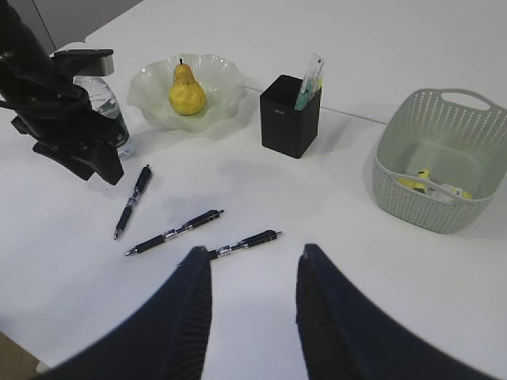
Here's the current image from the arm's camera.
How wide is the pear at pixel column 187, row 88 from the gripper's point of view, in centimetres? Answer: 6.0 centimetres
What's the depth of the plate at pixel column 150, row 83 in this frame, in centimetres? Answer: 76.4 centimetres
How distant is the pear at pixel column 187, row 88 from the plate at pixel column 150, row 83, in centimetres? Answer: 10.4 centimetres
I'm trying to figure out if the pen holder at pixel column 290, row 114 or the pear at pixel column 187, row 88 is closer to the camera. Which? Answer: the pen holder
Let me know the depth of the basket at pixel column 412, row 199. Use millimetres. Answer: 496 millimetres
